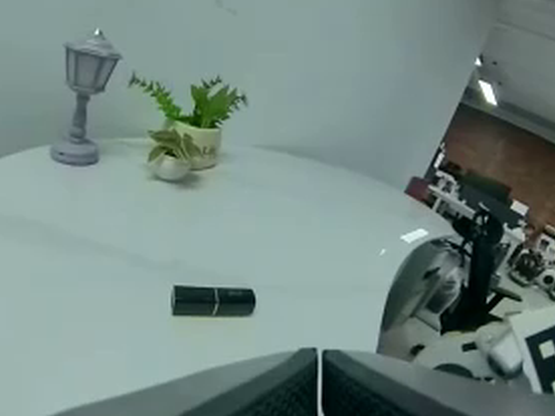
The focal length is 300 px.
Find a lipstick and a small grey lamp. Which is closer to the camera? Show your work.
Lipstick: pixel (214, 300), depth ≈ 24.9 cm
Small grey lamp: pixel (91, 67), depth ≈ 33.3 cm
Depths: 24.9 < 33.3
Closer to the camera: lipstick
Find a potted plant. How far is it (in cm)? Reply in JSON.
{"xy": [190, 129], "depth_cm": 50.1}
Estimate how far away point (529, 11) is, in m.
2.338
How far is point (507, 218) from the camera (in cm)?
351.3
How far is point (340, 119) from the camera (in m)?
1.128
